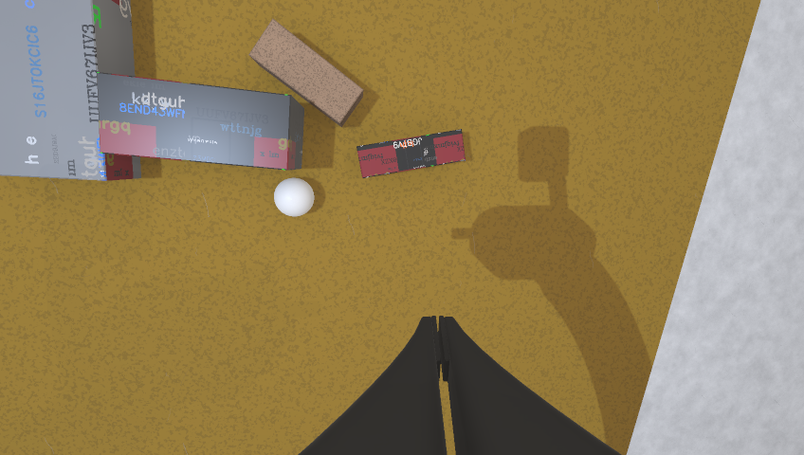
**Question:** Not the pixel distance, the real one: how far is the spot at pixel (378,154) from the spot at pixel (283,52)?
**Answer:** ~10.4 cm.

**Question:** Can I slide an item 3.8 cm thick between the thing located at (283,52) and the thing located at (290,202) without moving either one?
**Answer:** Yes.

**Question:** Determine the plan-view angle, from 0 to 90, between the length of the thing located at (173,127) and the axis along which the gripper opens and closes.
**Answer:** ~5 deg.

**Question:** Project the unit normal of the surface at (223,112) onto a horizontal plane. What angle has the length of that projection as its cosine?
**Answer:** ~90 deg.

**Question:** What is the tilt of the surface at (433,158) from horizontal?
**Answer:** ~0 deg.

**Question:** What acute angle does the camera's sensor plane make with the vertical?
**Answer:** ~78 deg.

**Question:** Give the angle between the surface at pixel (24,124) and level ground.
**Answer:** ~0 deg.

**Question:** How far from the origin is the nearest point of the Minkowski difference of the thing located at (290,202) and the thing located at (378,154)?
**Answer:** ~4.5 cm.

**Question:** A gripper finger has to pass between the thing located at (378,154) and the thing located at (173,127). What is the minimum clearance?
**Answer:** ~4.8 cm.

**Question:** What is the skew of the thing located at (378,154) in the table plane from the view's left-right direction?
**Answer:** ~9 deg.

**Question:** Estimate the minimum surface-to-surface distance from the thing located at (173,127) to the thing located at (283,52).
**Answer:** ~0.6 cm.

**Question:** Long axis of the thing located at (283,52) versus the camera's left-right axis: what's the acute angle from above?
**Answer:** ~36 deg.

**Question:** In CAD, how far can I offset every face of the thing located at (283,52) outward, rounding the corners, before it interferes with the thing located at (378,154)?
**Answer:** ~2.2 cm.

